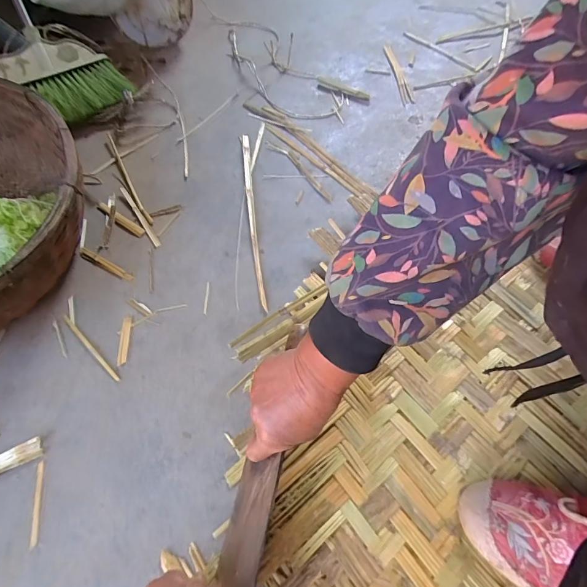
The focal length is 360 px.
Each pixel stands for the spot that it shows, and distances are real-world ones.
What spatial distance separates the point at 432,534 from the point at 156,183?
684 mm

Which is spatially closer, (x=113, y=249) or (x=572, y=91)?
(x=572, y=91)

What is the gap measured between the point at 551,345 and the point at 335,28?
933 mm

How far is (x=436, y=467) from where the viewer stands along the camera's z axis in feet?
1.372

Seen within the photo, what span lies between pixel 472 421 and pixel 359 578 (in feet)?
0.703

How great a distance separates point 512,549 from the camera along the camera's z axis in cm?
35.1

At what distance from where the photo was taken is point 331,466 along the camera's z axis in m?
0.420

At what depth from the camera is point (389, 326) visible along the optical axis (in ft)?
0.889

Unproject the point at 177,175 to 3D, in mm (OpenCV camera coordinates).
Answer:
(-219, -224, 694)

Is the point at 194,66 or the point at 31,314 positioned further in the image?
the point at 194,66

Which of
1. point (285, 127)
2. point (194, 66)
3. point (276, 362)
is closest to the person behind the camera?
point (276, 362)

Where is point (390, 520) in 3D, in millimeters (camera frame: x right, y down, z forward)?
(104, 245, 390)

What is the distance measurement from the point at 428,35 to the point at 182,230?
83.2 cm

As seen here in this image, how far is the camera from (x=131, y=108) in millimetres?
794

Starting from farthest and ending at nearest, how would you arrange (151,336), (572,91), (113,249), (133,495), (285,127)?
(285,127)
(113,249)
(151,336)
(133,495)
(572,91)

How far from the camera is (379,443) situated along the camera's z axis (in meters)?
0.429

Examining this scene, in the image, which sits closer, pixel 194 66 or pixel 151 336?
pixel 151 336

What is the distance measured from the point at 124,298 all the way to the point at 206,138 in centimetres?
40.7

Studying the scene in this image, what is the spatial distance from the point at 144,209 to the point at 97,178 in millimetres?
108

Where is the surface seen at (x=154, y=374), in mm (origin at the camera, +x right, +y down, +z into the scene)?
(-190, 110, 497)

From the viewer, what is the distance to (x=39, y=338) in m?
0.522

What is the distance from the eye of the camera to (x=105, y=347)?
512mm

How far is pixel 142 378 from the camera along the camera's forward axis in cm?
49.2
